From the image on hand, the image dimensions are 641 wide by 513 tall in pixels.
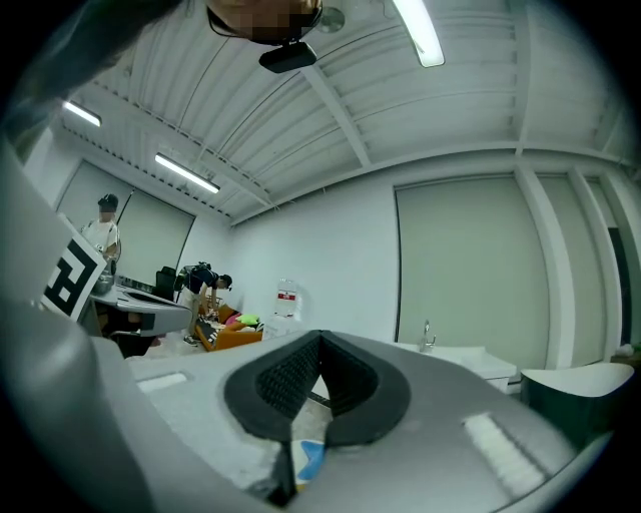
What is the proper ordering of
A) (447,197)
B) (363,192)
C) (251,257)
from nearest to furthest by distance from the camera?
(447,197), (363,192), (251,257)

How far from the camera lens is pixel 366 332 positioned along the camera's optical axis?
4.153 feet

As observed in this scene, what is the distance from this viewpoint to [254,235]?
2.859 m

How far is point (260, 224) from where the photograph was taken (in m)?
2.862

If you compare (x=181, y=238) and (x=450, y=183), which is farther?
(x=181, y=238)

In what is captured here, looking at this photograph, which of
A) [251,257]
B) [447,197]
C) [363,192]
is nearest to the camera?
[447,197]

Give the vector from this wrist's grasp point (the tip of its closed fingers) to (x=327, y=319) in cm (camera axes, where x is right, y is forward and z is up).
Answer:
(6.4, 140.4, -60.0)

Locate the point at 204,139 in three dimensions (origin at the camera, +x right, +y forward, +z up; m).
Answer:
(-1.585, 1.458, 1.583)

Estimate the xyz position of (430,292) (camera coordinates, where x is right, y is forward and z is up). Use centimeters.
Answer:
(95.8, 115.9, -31.7)

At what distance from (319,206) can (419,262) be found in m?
1.449

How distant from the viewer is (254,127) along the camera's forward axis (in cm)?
137.8

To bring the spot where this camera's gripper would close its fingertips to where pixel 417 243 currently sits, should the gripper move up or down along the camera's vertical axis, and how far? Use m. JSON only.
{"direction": "up", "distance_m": 0.173}

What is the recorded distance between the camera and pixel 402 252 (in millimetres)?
1414

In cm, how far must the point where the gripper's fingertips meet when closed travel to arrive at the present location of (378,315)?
135.3

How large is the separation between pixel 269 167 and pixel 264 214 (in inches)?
43.48

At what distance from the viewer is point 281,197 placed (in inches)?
96.67

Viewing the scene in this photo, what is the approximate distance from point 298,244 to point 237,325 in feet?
4.373

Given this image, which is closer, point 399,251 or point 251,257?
point 399,251

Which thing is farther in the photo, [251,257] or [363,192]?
[251,257]

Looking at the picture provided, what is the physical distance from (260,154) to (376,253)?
1950 millimetres

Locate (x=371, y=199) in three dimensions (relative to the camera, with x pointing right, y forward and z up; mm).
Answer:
(581, 1677, 660)

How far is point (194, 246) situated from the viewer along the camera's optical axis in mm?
2892

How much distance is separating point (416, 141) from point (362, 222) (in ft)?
3.691

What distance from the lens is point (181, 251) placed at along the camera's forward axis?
270.4 cm

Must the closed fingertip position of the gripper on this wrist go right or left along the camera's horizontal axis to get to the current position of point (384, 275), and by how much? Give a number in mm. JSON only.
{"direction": "right", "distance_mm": 590}

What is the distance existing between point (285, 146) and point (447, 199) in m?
1.962

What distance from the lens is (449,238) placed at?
1188mm
